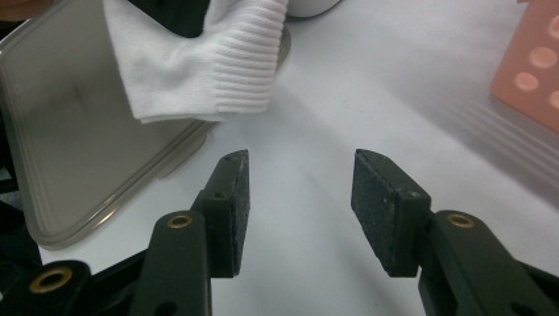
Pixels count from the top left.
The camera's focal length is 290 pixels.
the surface at x=484, y=71 distance from viewpoint = 15.7 centimeters.
sensor-to-surface at x=228, y=26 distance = 11.7 centimeters.
dist the surface at x=460, y=125 to the surface at x=484, y=71 = 3.7 centimeters.
